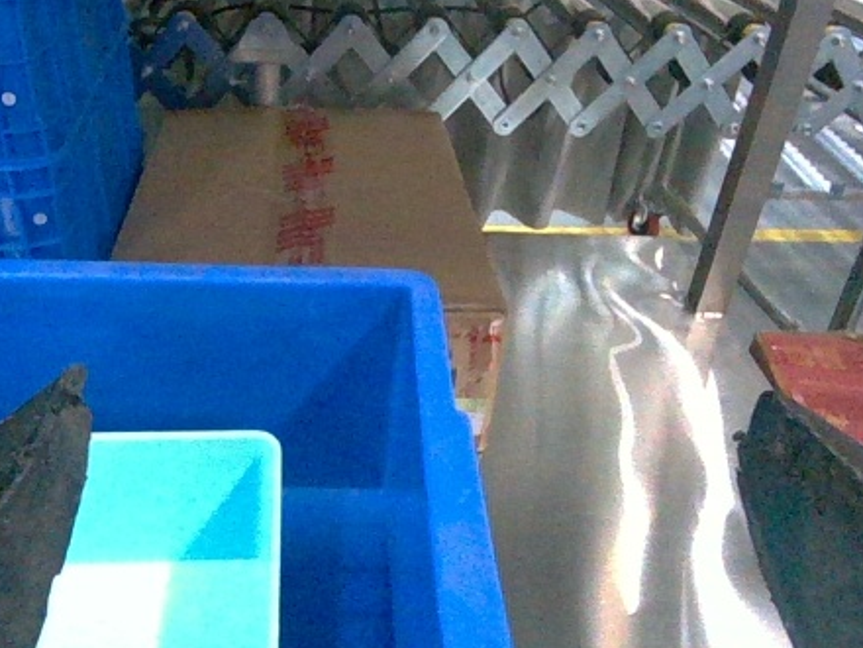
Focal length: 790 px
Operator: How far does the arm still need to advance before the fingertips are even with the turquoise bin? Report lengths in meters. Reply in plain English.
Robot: Around 0.232 m forward.
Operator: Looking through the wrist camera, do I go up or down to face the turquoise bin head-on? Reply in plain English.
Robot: Head down to aim at the turquoise bin.
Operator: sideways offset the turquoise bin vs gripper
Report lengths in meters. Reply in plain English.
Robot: 0.123 m left, roughly.
